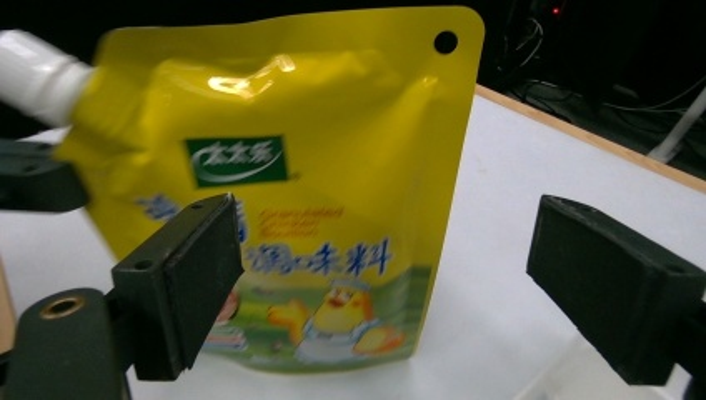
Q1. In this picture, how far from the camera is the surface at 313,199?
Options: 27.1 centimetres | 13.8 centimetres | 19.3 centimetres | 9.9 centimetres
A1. 13.8 centimetres

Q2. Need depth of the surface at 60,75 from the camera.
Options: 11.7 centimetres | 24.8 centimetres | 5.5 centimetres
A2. 11.7 centimetres

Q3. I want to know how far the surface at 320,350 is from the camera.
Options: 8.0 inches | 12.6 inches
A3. 8.0 inches

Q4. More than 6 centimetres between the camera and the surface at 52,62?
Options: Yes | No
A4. Yes

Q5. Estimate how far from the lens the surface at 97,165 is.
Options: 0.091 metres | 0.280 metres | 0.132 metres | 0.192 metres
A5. 0.132 metres

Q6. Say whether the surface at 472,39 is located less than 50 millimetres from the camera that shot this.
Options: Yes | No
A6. No

